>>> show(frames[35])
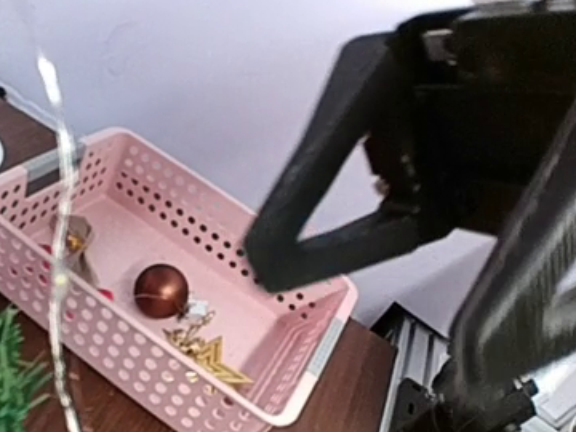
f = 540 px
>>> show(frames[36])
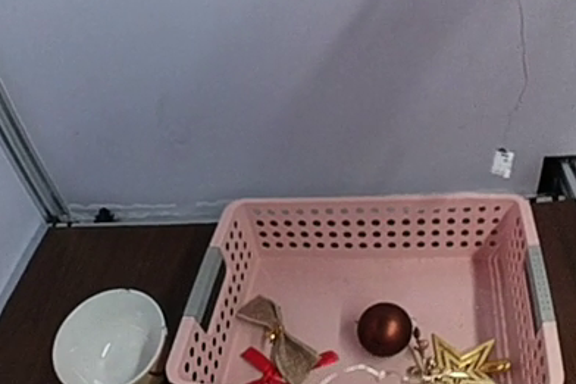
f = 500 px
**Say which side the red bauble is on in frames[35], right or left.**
left

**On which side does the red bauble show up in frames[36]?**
right

